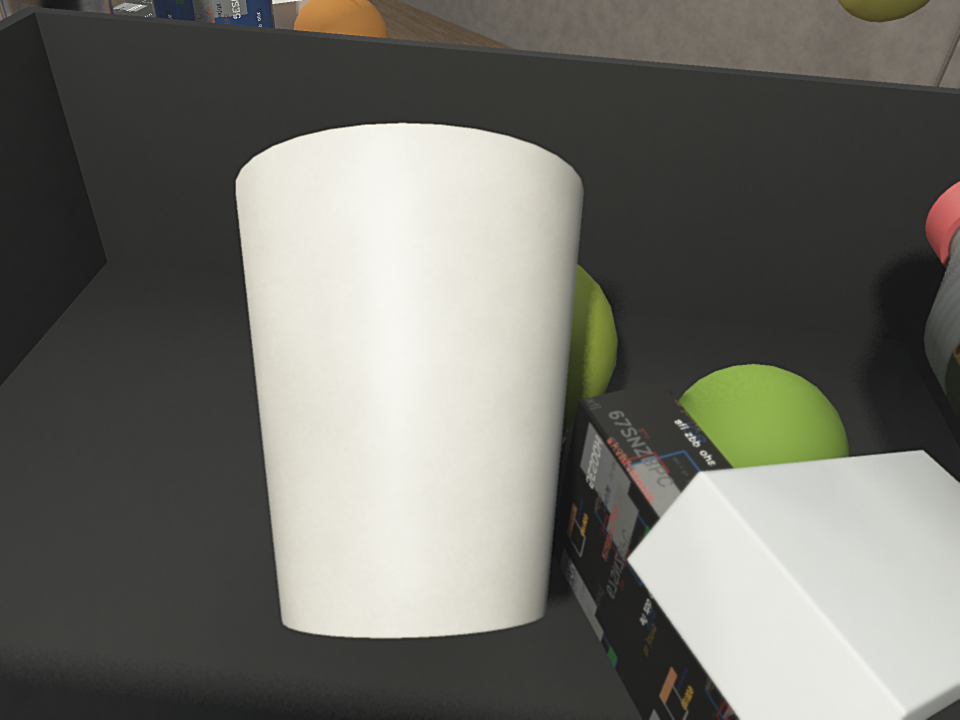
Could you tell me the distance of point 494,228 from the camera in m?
0.168

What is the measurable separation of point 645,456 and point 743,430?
0.172 feet

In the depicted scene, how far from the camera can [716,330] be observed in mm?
369

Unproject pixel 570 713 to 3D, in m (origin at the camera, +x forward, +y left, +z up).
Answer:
(0.222, -0.026, -0.101)

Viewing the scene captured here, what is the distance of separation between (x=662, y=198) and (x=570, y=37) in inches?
126.71

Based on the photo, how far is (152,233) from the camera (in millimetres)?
371

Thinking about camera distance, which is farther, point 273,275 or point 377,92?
point 377,92

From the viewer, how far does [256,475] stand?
0.930 ft

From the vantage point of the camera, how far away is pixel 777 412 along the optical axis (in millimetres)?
240

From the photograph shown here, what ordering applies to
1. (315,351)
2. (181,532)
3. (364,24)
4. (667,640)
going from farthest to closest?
(364,24) → (181,532) → (667,640) → (315,351)

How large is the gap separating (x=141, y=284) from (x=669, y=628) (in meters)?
0.292

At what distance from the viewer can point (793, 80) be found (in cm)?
30.0

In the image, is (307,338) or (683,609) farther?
(307,338)

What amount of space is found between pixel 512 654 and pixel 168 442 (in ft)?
0.498

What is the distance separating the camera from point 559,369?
0.608 feet

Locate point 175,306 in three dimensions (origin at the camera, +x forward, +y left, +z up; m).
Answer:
(0.359, 0.141, 0.025)

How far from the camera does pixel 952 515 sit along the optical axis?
0.171 meters
